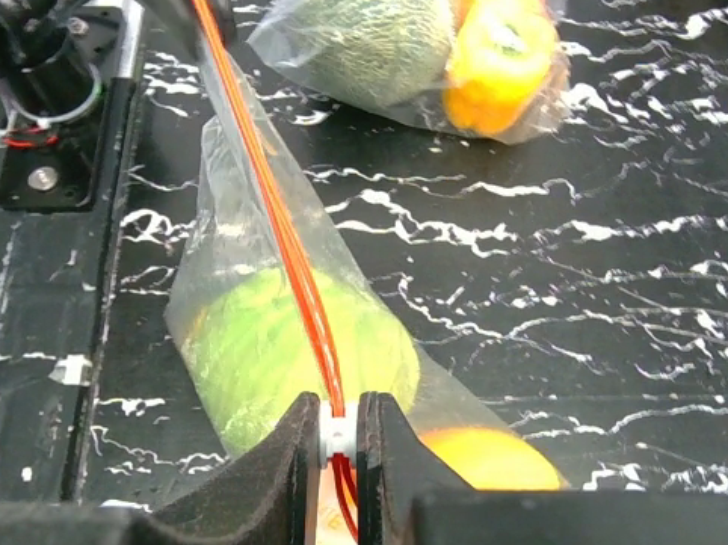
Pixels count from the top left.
### With the gripper opened to 0.03 metres, will the yellow pepper @ (502, 58) fit between the fingers? Reply YES or NO.
NO

